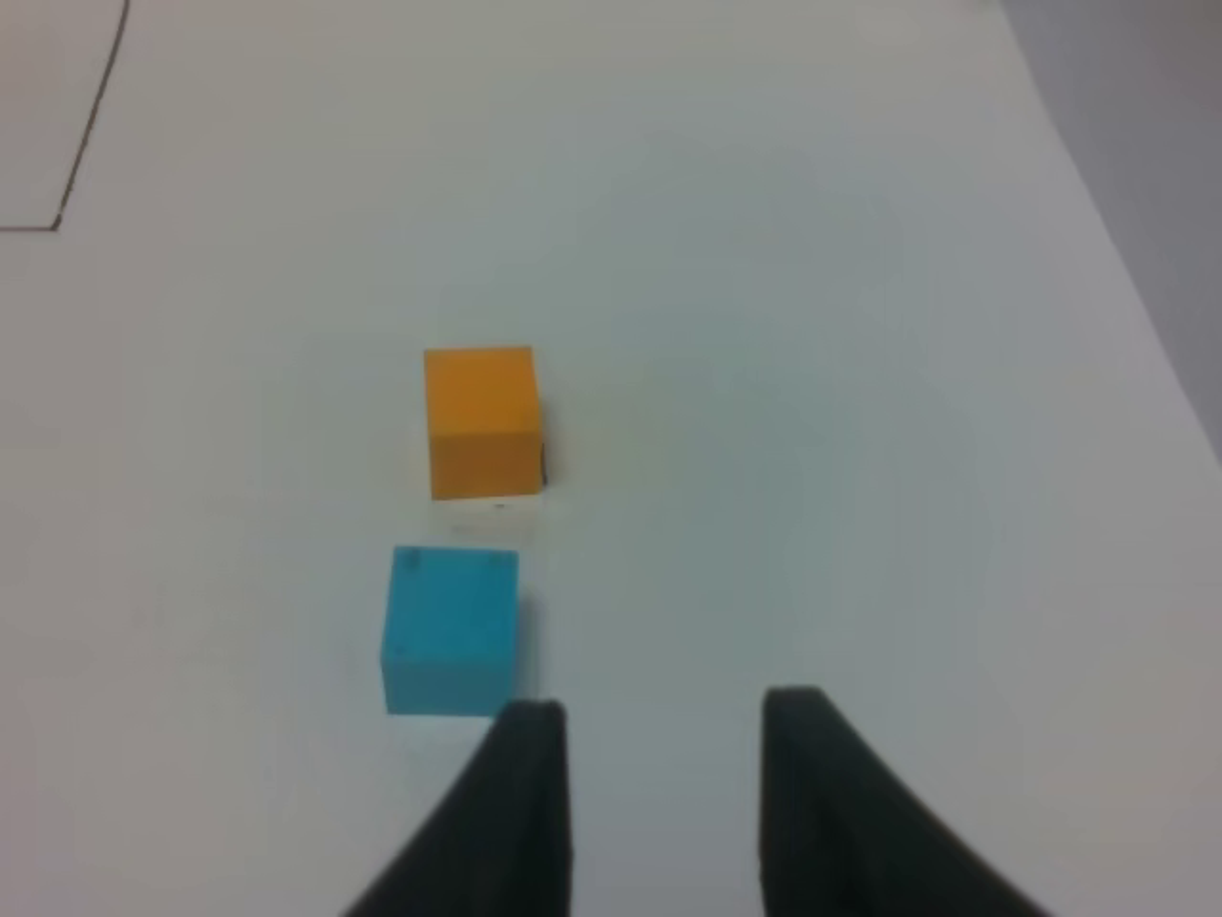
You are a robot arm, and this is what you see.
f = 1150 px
How wide is the orange block at (485, 415), for grasping purposes, in cm? Just the number.
3.9
Ignore everything else; how wide is the blue block at (451, 606), in cm? Just the number.
4.0
How far from the camera would you say the orange block at (485, 415) is, in cm? Just the number.
40.6
Now find how far the orange block at (485, 415) is from the blue block at (451, 606). Report lengths in cm. Just the number.
7.6
